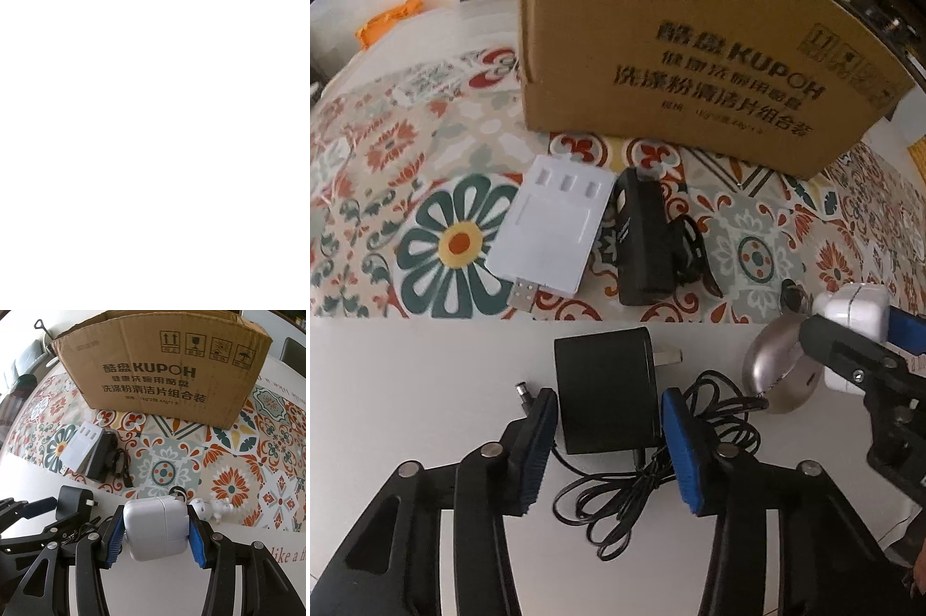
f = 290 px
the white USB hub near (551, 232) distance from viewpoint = 14 cm
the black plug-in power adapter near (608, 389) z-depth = 11 cm
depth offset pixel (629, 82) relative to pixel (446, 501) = 7 cm
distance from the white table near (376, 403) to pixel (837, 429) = 31 cm
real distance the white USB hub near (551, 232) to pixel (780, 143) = 17 cm
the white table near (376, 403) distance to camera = 12 cm
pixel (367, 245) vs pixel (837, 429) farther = pixel (837, 429)
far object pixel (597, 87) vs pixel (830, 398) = pixel (830, 398)
